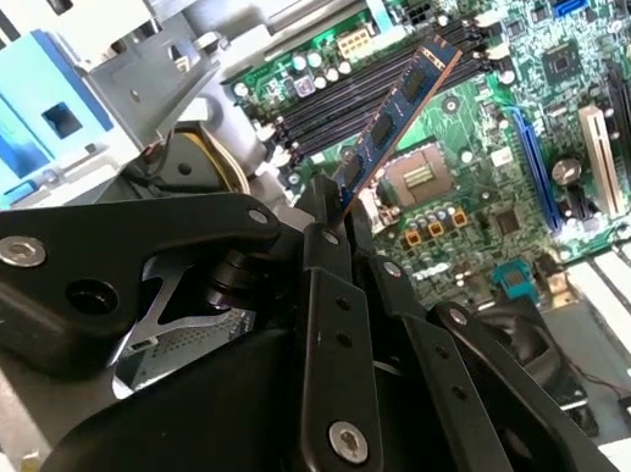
The distance between the lens and pixel (573, 215) is 355mm.
Pixel (191, 55) lies at roughly 281mm from the camera.
Pixel (381, 275) appears at a camera distance of 121mm.
The estimated depth of pixel (7, 318) from the camera is 64mm.
Of pixel (237, 138) and pixel (426, 348), the one farther from the camera is pixel (237, 138).
In this image, the depth of pixel (227, 50) is roughly 305mm.
